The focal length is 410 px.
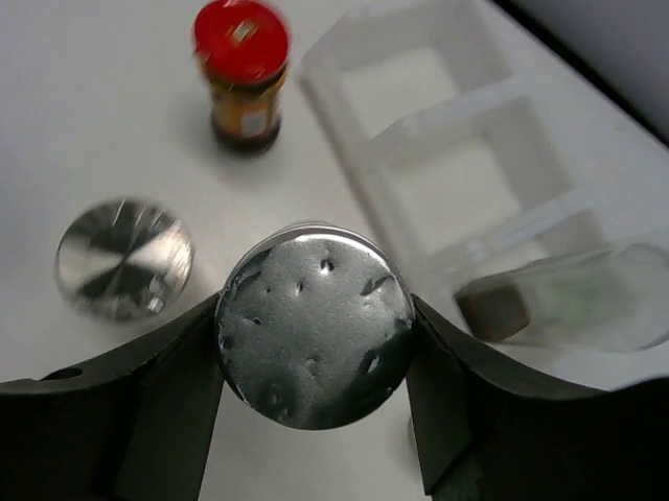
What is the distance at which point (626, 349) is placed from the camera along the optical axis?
0.238m

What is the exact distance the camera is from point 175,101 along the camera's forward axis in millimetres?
398

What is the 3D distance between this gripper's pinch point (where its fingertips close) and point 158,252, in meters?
0.116

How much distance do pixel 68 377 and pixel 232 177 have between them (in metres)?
0.340

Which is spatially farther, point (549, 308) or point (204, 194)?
point (204, 194)

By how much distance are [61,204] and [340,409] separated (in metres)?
0.357

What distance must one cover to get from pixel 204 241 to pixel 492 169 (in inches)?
12.33

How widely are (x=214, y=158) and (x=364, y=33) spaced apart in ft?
0.618

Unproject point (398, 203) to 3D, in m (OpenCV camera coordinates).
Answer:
(0.059, -0.050, 0.380)

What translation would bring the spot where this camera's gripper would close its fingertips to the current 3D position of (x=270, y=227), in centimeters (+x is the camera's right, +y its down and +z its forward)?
(-5.5, -4.5, 24.2)

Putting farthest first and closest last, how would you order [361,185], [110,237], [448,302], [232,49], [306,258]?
[361,185], [448,302], [232,49], [110,237], [306,258]

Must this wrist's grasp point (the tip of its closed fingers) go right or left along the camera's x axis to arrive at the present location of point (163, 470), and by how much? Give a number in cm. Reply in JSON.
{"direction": "left", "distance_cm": 3.1}

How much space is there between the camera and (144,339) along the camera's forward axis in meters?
0.098

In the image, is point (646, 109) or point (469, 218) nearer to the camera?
point (469, 218)

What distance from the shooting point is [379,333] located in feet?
0.382

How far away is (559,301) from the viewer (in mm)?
267

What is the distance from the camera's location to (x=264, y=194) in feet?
1.303

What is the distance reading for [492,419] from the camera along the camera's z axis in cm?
6.3

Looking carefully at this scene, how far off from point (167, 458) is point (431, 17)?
450 millimetres

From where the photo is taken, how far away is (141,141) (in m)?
0.384

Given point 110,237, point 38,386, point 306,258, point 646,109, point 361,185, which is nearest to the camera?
point 38,386

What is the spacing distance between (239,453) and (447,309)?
0.723 feet

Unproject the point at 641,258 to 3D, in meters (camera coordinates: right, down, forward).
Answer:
(0.175, 0.001, 0.230)

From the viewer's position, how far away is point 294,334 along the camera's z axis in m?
0.115

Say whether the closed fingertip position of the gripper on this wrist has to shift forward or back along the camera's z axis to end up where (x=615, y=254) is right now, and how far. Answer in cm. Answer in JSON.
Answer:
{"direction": "forward", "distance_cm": 8.7}

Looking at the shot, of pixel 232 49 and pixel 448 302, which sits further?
pixel 448 302

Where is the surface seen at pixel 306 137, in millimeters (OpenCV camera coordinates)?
(-29, -122, 417)
